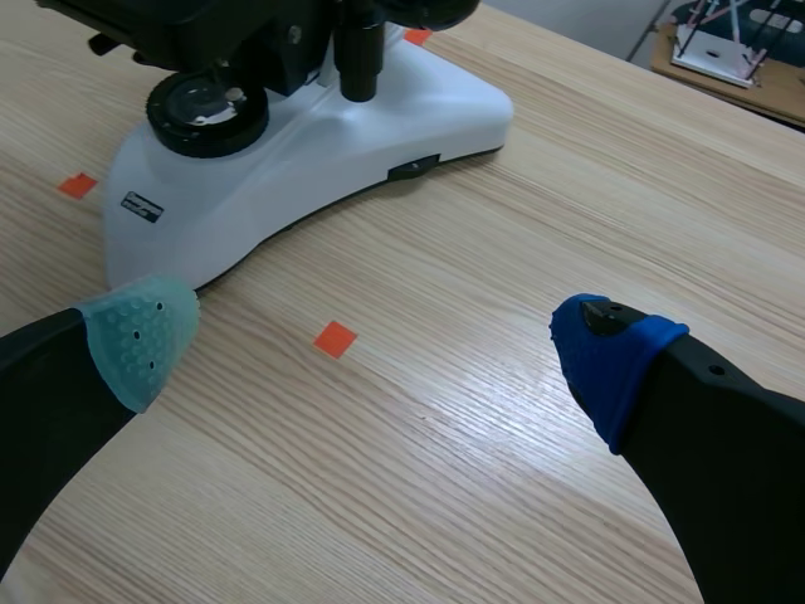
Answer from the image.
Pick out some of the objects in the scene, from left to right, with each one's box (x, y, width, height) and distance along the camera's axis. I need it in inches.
white microscope: [39, 0, 474, 288], 11.1 in
orange tape square: [58, 172, 39, 27], 13.2 in
orange tape square: [313, 322, 44, 37], 11.8 in
orange tape square: [405, 29, 28, 16], 18.4 in
white metal stand: [672, 25, 81, 63], 39.8 in

